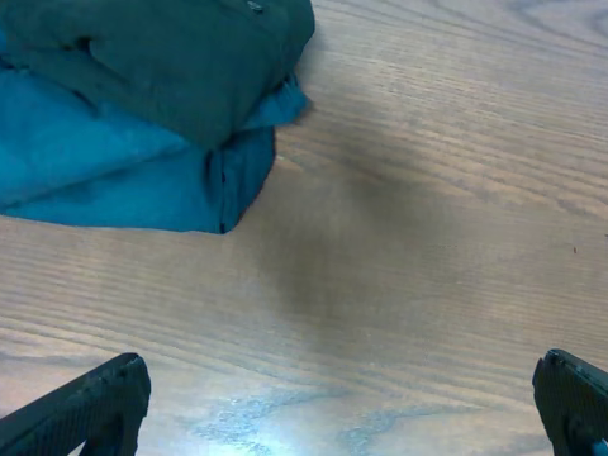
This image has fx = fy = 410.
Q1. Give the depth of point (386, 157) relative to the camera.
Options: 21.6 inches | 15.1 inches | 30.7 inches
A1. 15.1 inches

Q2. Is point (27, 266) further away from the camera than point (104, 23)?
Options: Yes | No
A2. Yes

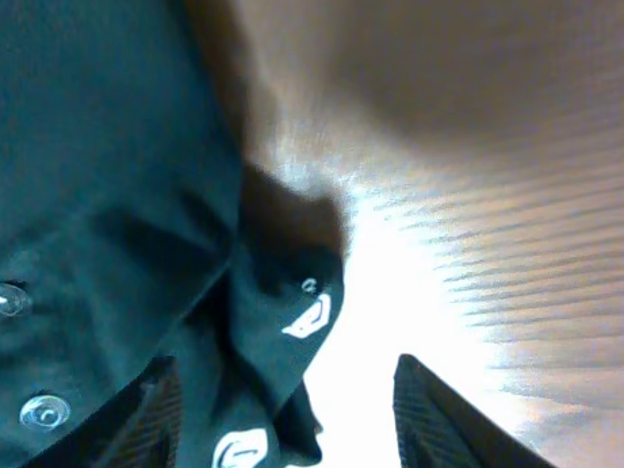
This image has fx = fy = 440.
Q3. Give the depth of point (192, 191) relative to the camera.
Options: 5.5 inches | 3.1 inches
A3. 5.5 inches

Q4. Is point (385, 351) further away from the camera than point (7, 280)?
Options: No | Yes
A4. Yes

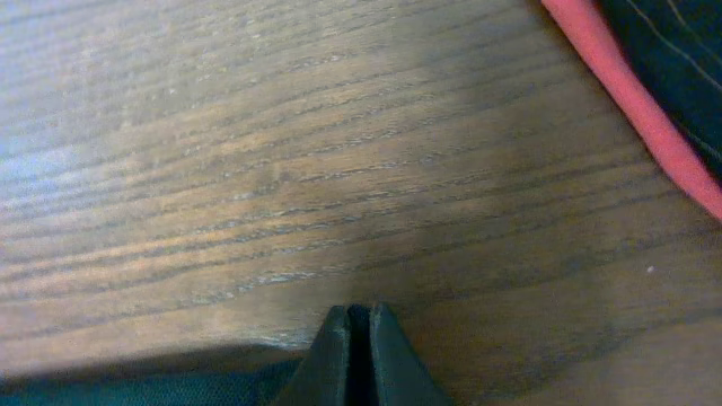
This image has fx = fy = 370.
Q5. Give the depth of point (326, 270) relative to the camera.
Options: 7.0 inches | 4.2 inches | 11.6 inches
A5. 4.2 inches

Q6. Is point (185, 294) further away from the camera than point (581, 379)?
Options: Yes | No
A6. Yes

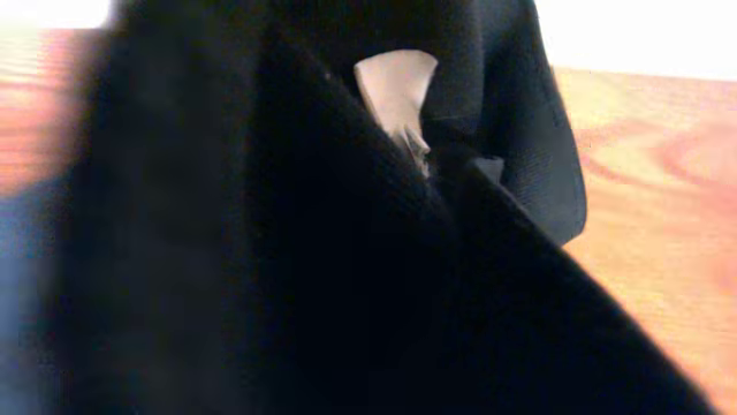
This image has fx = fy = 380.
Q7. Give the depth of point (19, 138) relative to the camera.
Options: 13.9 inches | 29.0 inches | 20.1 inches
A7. 13.9 inches

